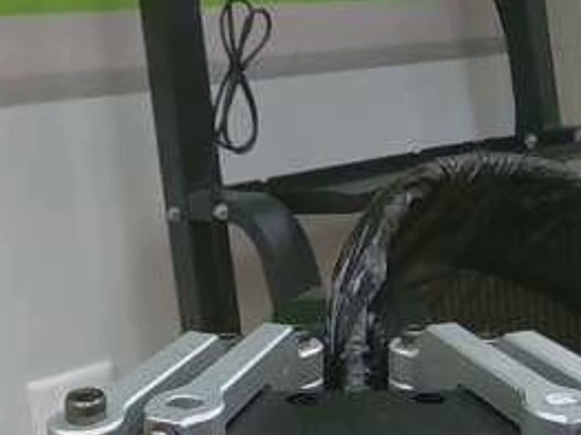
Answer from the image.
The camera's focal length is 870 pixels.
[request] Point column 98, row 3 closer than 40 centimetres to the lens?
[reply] nope
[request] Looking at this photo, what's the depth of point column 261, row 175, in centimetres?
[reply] 97.9 centimetres
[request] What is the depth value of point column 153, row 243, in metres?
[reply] 0.899 metres
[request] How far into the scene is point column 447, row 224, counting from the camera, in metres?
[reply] 0.274 metres
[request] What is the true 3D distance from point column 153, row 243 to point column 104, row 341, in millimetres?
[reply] 106 millimetres
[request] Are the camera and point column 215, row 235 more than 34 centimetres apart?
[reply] yep
